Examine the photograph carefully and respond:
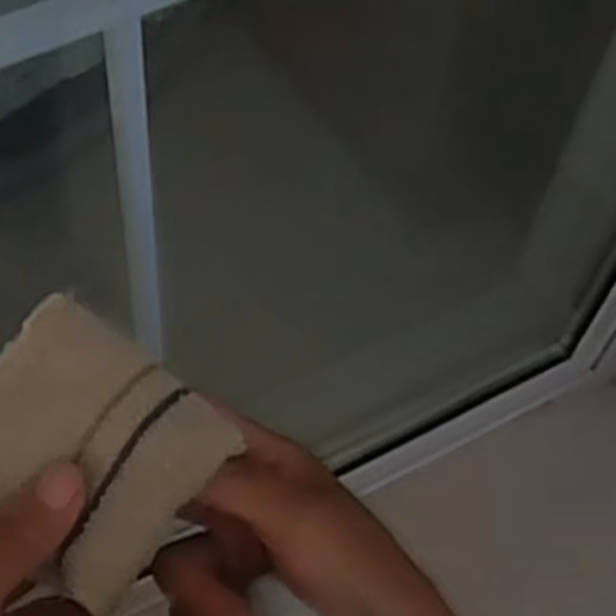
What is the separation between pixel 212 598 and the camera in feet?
1.106

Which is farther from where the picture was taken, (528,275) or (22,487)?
(528,275)

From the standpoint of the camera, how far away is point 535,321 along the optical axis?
0.957 meters

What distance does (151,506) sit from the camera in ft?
1.072

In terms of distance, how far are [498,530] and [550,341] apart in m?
0.183

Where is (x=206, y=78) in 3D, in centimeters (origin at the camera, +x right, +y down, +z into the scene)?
(-11.3, -25.2, 111.6)

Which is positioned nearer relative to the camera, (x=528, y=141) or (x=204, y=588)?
(x=204, y=588)

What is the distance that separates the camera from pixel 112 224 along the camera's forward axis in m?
0.973

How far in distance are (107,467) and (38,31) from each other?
15.0cm

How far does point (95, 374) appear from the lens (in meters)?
0.344

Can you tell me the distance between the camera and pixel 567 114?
0.883 meters

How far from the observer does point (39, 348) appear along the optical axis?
34.5 centimetres

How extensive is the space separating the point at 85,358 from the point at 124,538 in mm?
63

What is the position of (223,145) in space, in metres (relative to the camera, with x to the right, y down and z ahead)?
(-0.095, -0.181, 1.129)

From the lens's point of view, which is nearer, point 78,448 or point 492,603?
point 78,448

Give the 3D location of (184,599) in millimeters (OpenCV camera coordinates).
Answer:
(-42, 98, 342)

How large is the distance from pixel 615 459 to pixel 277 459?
65.0 centimetres

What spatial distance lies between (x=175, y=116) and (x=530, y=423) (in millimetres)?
505

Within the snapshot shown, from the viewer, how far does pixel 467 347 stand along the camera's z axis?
0.986 metres

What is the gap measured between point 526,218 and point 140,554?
69.8 cm

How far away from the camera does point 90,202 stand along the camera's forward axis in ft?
3.190
